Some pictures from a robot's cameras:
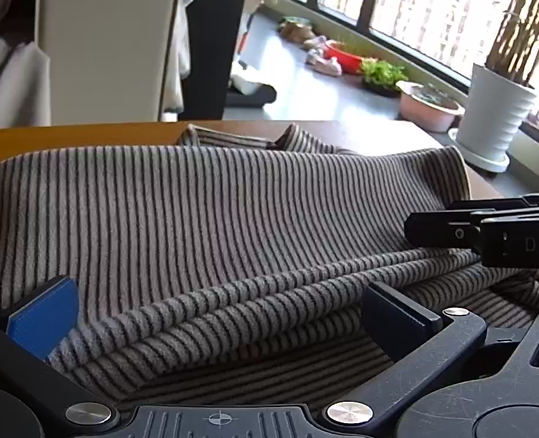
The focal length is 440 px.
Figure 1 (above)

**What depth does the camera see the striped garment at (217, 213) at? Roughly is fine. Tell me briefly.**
17 cm from the camera.

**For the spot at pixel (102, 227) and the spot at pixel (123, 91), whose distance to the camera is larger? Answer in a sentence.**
The spot at pixel (123, 91) is deeper.

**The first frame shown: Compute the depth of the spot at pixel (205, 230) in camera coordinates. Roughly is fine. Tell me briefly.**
About 16 cm.

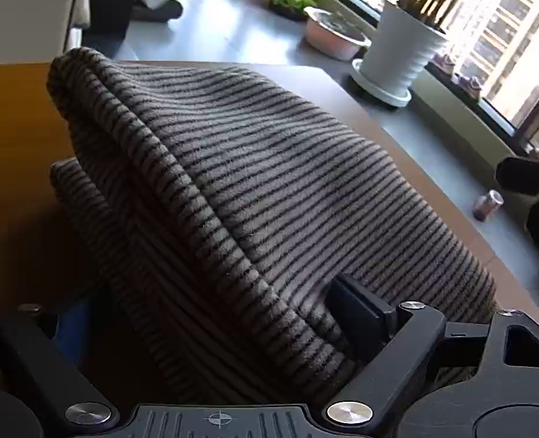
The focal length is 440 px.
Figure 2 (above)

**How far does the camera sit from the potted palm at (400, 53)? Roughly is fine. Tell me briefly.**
176 cm or so.

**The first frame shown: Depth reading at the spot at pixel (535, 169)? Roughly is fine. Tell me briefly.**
Looks like 182 cm.

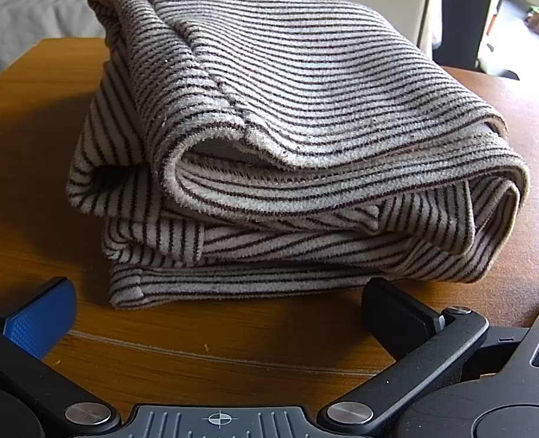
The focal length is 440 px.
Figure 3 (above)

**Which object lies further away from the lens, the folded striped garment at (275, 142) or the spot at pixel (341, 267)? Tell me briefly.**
the spot at pixel (341, 267)

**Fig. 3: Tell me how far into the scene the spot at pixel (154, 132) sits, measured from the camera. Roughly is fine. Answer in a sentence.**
The spot at pixel (154, 132) sits about 10 cm away.

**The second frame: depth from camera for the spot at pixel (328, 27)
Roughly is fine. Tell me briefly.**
Roughly 207 cm from the viewpoint.

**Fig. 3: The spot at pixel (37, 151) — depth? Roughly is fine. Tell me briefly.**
Roughly 21 cm from the viewpoint.

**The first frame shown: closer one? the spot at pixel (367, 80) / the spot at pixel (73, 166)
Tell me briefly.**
the spot at pixel (73, 166)

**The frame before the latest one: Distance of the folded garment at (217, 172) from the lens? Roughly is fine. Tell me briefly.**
13 cm from the camera.

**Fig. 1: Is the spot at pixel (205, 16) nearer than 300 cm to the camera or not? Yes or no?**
Yes.

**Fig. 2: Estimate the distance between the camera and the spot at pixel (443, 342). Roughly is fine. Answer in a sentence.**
The camera is 9 cm from the spot at pixel (443, 342).

